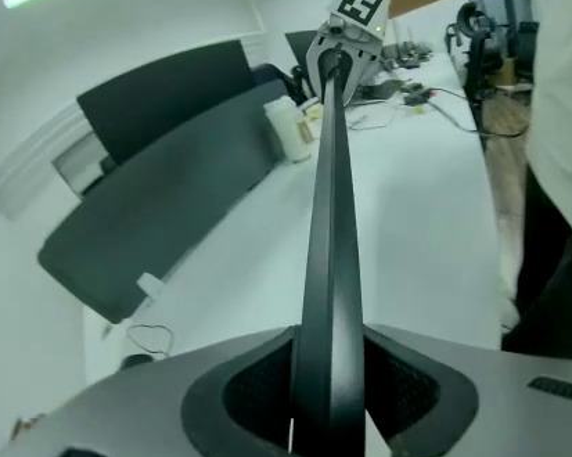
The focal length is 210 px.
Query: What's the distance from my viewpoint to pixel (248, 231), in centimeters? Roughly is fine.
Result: 46 cm
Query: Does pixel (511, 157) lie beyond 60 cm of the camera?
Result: yes
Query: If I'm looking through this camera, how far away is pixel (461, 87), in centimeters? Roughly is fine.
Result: 59 cm
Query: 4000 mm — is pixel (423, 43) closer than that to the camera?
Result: yes
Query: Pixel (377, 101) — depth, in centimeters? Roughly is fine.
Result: 83 cm
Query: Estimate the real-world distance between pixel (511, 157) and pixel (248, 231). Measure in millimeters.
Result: 2061 mm
